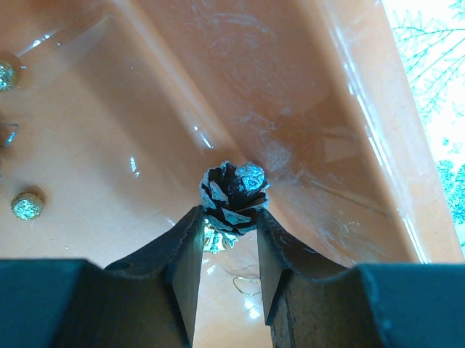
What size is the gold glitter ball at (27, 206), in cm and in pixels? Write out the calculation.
Actual size ≈ 1.4 cm
Edges: (27, 193), (27, 220)
Size in pixels = 220 - 193 = 27 px
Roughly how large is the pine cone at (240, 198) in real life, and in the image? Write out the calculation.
Actual size ≈ 3.5 cm
Edges: (200, 195), (267, 200)
Size in pixels = √((267 - 200)² + (200 - 195)²) = 67 px
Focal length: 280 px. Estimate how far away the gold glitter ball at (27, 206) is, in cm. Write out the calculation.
Depth = focal length × actual size / size in pixels = 280 × 1.4 / 27 = 14.5 cm
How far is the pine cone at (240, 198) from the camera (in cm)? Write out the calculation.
Depth = focal length × actual size / size in pixels = 280 × 3.5 / 67 = 14.6 cm
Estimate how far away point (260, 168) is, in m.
0.155
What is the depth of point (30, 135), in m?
0.136
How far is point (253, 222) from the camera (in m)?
0.141
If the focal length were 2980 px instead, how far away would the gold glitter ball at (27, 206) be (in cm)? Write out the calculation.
Depth = focal length × actual size / size in pixels = 2980 × 1.4 / 27 = 154.5 cm
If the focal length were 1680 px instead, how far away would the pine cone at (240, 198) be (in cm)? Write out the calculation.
Depth = focal length × actual size / size in pixels = 1680 × 3.5 / 67 = 87.8 cm
